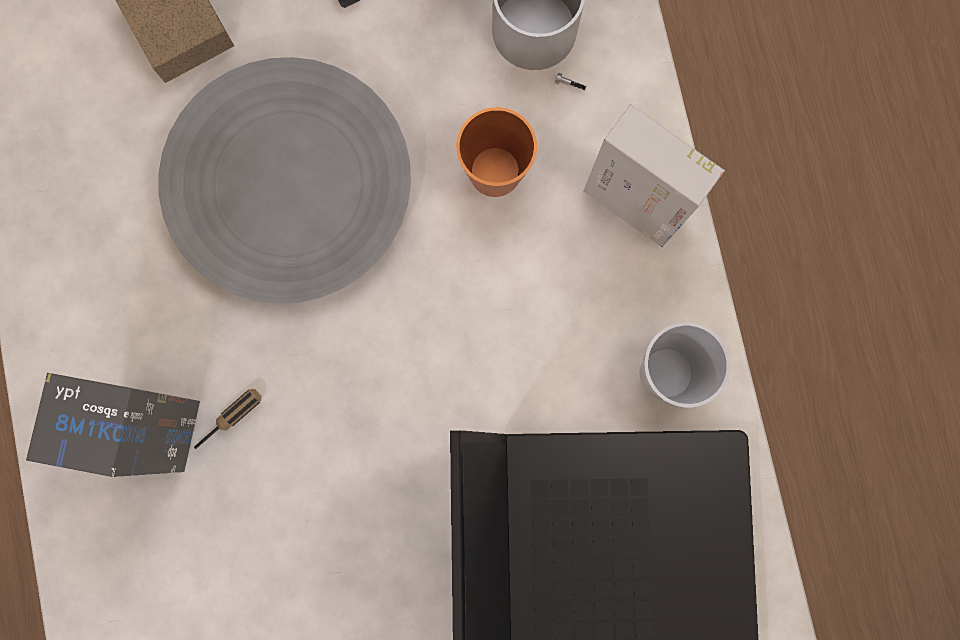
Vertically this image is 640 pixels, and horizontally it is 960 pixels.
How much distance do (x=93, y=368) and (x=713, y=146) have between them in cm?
134.6

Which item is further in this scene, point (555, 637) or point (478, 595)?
point (555, 637)

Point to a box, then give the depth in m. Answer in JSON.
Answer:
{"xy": [111, 428], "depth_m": 0.802}

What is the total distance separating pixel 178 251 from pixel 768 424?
4.139ft

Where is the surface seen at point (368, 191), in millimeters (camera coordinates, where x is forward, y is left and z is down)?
(1023, 111, -128)

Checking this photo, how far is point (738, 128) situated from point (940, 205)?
41.3cm

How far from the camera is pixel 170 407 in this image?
913 mm

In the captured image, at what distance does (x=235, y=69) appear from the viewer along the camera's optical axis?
3.353 feet

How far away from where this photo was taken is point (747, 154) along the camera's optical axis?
6.535 ft

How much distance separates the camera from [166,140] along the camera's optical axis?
3.322ft

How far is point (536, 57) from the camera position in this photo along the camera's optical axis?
101.3cm

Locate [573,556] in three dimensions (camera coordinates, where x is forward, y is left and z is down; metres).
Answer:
(0.972, -0.088, 0.224)

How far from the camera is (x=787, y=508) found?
1906 millimetres

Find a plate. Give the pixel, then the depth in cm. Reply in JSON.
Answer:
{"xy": [284, 180], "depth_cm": 102.8}

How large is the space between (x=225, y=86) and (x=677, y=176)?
0.46m

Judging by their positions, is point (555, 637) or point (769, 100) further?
point (769, 100)

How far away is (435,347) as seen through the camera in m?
1.01

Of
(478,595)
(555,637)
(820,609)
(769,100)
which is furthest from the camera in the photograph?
(769,100)

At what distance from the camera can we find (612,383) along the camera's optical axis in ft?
3.30
